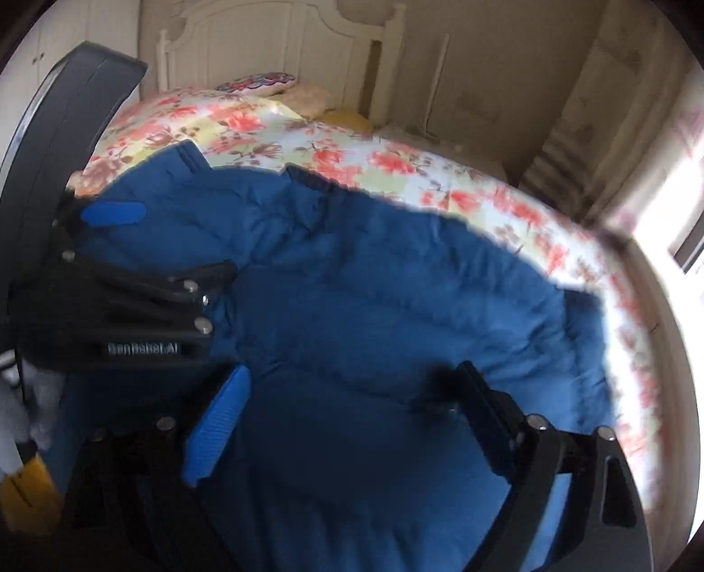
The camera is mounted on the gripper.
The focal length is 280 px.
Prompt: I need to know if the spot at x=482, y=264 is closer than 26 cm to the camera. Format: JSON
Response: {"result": true}

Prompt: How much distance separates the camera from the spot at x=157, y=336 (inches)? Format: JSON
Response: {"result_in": 2.7}

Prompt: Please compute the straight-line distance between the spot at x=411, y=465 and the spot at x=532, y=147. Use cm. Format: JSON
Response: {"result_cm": 124.1}

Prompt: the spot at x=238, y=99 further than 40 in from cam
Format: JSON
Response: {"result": false}

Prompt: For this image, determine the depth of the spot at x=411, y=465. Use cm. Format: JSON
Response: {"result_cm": 9.5}

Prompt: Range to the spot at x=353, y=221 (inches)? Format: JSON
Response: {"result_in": 7.4}

